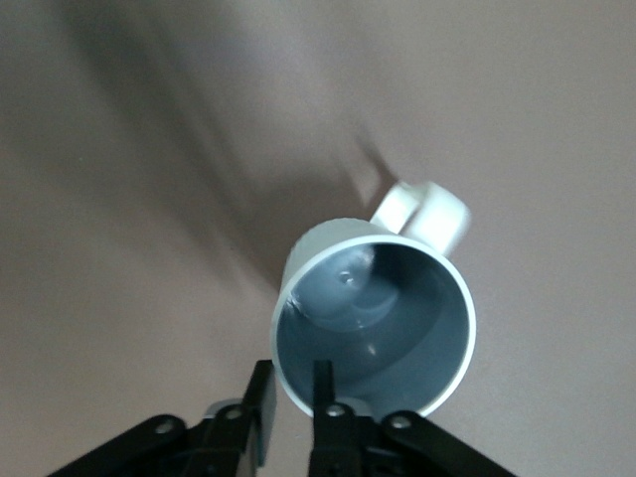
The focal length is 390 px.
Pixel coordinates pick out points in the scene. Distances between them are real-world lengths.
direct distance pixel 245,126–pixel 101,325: 0.154 m
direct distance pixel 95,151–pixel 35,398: 0.166 m
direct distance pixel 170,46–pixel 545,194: 0.241 m
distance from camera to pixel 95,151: 0.223 m
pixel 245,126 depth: 0.225 m
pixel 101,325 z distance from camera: 0.242 m
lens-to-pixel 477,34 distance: 0.221 m
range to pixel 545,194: 0.239 m
